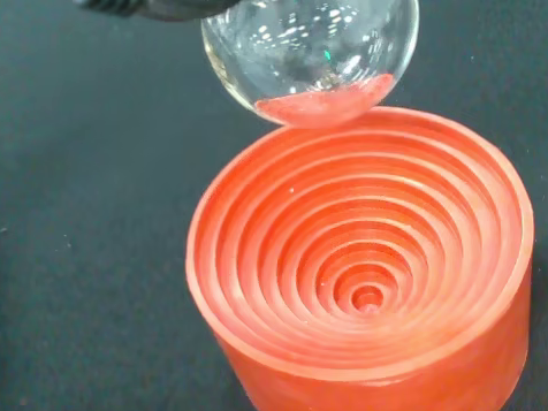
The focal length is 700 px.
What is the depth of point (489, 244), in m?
0.20
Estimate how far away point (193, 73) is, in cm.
36.0
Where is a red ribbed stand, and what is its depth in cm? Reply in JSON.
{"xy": [366, 269], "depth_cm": 23.3}
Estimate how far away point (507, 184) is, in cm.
20.0
